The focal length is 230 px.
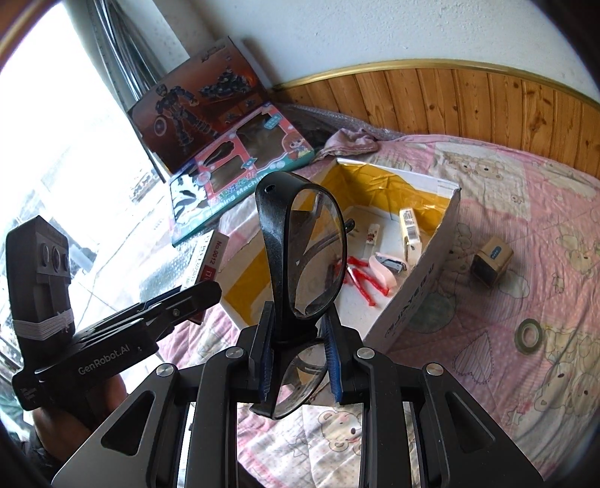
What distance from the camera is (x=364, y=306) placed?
325 mm

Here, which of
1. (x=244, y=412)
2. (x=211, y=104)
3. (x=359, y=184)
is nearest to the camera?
(x=244, y=412)

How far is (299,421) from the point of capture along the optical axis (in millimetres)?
246

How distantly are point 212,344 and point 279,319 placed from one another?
36.1cm

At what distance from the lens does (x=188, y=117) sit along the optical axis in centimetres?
63.8

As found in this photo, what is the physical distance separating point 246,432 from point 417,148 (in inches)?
27.88

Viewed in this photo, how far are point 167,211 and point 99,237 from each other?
4707 mm

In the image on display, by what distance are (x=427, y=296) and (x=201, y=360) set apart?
1.296ft

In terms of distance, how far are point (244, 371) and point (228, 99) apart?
0.82 meters

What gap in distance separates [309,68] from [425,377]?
0.78 meters

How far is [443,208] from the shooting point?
28.5 centimetres

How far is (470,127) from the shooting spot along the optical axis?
40.4 centimetres

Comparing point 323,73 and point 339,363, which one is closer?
point 339,363

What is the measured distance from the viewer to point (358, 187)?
40.7cm

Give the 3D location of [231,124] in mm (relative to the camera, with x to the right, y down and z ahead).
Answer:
(-227, -429, 694)

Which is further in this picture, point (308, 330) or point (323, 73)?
point (323, 73)

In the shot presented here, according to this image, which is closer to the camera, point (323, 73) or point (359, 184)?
point (359, 184)

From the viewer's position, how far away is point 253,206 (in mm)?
573

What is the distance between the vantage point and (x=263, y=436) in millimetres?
244

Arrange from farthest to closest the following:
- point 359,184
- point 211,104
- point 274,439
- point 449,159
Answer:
point 211,104 → point 449,159 → point 359,184 → point 274,439

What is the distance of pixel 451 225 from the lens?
0.821 ft

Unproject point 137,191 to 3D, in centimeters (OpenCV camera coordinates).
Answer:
(-365.1, -131.6, 426.0)

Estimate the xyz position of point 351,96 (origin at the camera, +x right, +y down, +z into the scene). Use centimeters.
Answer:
(16.2, -44.9, 56.3)
